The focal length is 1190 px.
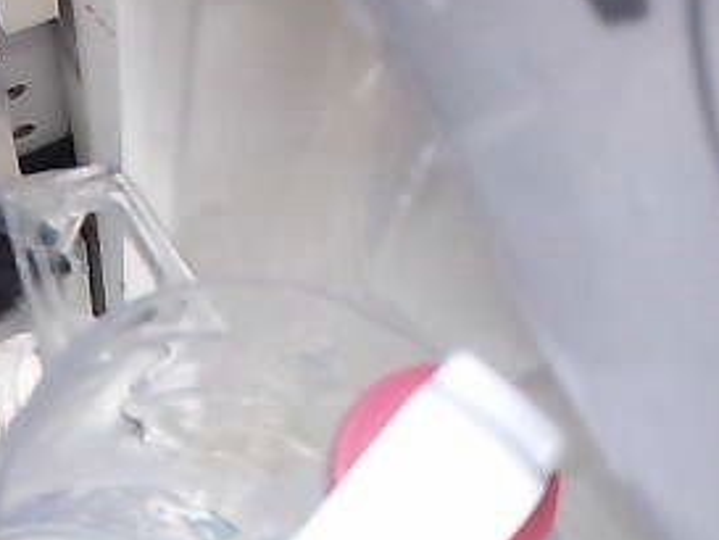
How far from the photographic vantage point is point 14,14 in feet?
1.28

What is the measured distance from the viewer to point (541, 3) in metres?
0.08

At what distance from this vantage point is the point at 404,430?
116 millimetres

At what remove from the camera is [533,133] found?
0.287 feet

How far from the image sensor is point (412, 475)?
113mm

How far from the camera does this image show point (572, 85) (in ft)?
0.26

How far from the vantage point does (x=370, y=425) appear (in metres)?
0.13

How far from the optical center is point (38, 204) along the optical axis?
16.2cm

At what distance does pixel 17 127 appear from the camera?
1.524 feet
